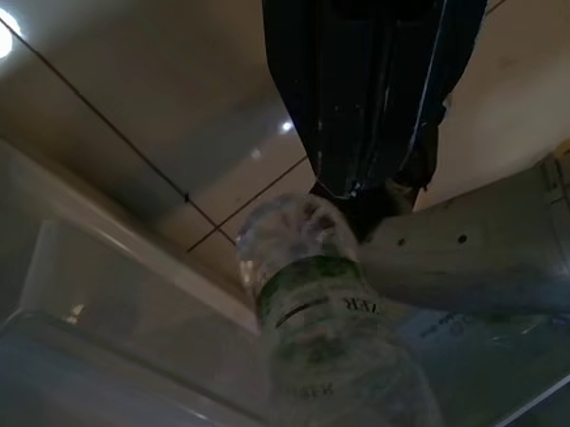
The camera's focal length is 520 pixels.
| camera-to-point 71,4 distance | 53.0 cm |
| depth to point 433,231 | 35.1 cm |
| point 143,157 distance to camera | 62.7 cm |
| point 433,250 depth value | 34.4 cm |
